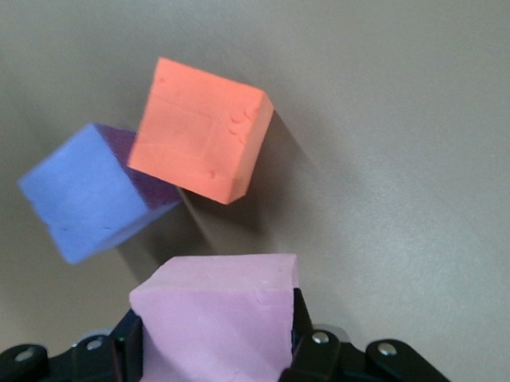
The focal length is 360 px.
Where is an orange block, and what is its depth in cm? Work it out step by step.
Pixel: (199, 131)
Opposite edges: (182, 187), (219, 76)
Apparent size = sqrt((219 - 182)^2 + (187 - 76)^2) = 117 px
True size ≈ 6.1 cm
Distance from the camera = focal length * true size / apparent size = 360 * 6.1 / 117 = 18.8 cm
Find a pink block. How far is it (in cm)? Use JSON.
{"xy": [220, 319], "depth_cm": 12.5}
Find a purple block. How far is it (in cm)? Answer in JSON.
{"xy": [86, 194], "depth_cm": 20.0}
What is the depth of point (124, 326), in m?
0.125
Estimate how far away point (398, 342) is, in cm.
10.6
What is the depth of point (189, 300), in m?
0.126
